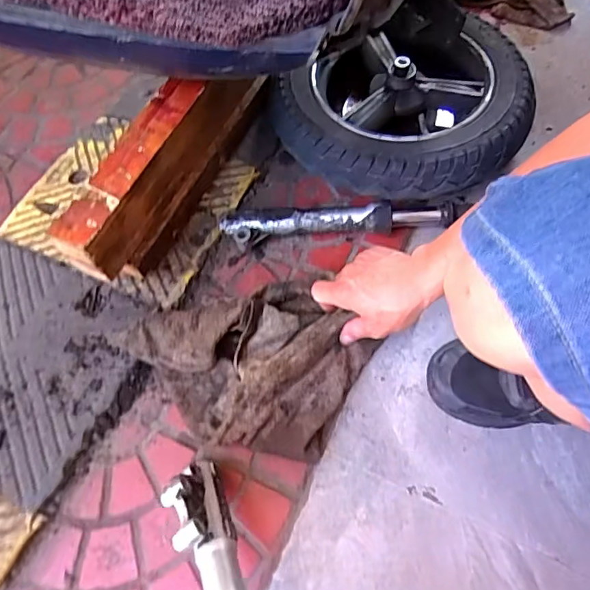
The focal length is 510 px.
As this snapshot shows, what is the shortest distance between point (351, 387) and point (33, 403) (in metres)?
0.373

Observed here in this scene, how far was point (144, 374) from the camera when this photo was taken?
667mm

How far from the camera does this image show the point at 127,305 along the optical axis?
0.692 m

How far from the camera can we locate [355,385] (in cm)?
63.2

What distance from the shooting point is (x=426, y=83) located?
702 mm

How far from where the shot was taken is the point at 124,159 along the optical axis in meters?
0.579

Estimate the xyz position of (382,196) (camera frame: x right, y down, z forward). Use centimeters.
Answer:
(11.9, -13.4, 65.9)

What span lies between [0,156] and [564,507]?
0.937 metres

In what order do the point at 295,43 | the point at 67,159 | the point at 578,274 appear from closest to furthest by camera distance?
the point at 578,274 → the point at 295,43 → the point at 67,159

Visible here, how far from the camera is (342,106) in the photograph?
0.806 metres

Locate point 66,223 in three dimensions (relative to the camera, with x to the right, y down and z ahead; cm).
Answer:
(-23.8, -8.0, 55.5)

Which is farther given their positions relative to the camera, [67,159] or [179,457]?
[67,159]

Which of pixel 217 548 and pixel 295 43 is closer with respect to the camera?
pixel 295 43

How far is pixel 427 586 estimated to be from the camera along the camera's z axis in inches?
22.05

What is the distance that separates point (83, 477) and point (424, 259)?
0.453 metres

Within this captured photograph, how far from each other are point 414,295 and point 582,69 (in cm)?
61.0

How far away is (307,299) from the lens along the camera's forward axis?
0.653m

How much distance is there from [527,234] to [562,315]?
4.2cm

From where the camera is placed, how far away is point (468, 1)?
0.858 meters

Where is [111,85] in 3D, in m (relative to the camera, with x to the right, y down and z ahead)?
(-0.325, -0.378, 0.892)

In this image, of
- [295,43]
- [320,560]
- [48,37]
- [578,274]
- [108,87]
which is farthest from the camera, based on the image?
[108,87]

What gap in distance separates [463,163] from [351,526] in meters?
0.442

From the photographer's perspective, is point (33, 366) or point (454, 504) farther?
point (33, 366)
